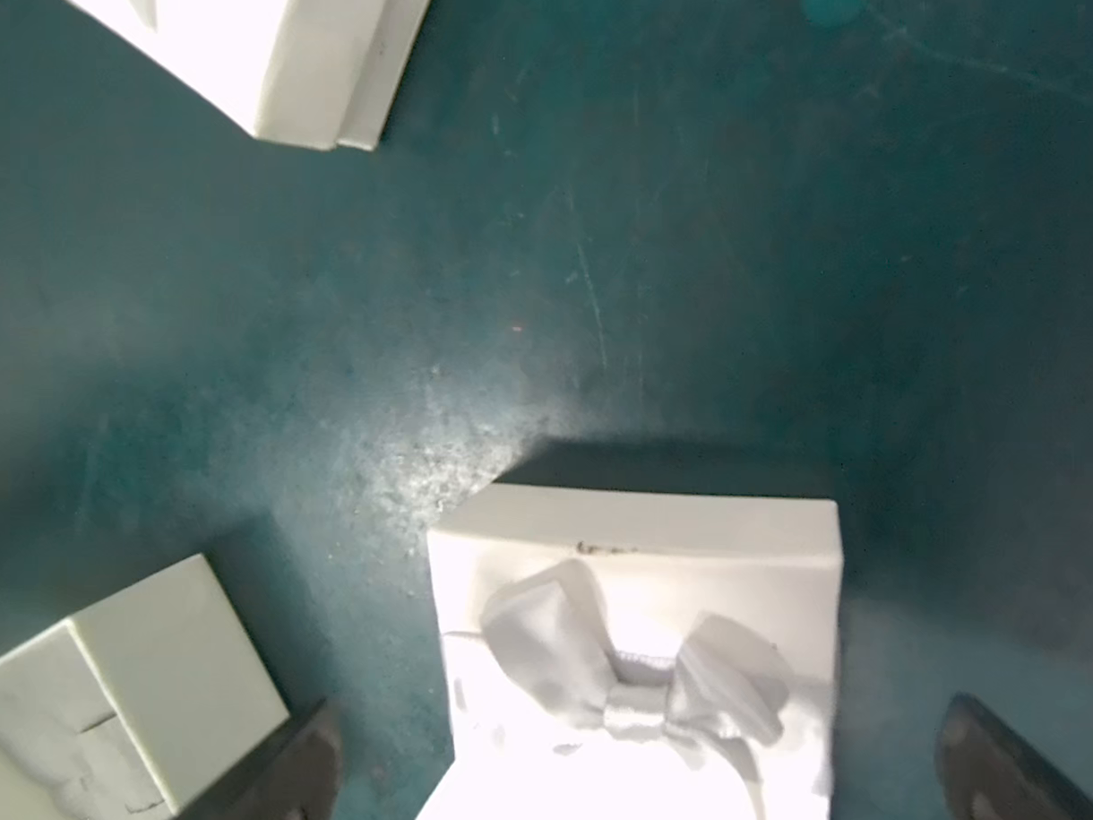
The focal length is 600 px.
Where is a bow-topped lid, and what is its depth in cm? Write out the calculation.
Pixel: (683, 818)
Endpoints: (448, 694), (832, 723)
Size in pixels = √((832 − 448)² + (723 − 694)²) = 385 px
Real size ≈ 7.1 cm
Depth = focal length × real size ÷ size in pixels = 600 × 7.1 ÷ 385 = 11.1 cm
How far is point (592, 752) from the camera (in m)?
0.11
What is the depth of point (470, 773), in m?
0.12
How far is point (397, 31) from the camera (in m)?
0.12
